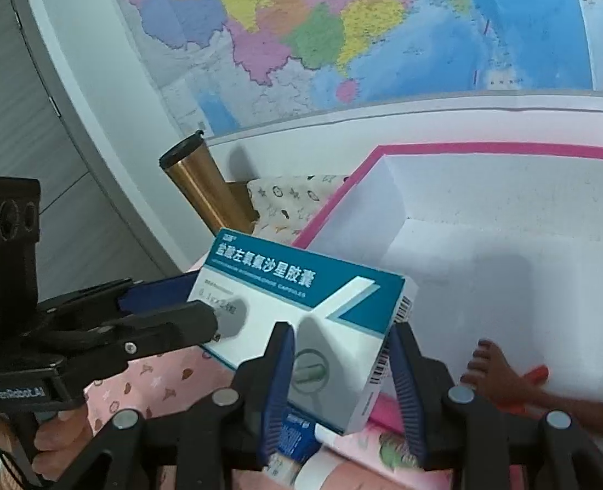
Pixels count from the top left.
Operator: Estimate the true distance between the spot at 355,218 and the brown wooden foot-shaped stick near 500,374.
A: 205mm
B: 42mm
C: 19mm
D: 93mm
Robot: A
Operator: distance camera the brown wooden foot-shaped stick near 500,374
A: 55mm
B: 103mm
C: 193mm
Robot: C
Operator: Along the viewing direction, how far away is the spot at 149,217?
A: 718mm
B: 1408mm
C: 1005mm
D: 513mm
Robot: B
Operator: am i right that the spot at 355,218 is further from camera than the spot at 469,40
A: Yes
B: No
Robot: A
Operator: What is the depth value of the spot at 446,328?
A: 272mm
B: 833mm
C: 155mm
D: 476mm
Robot: A
Operator: Relative to the camera, is the spot at 429,246 farther off than the spot at 116,380?
A: Yes
B: No
Robot: B
Operator: depth from camera for the spot at 270,34
A: 382mm
B: 232mm
Robot: A
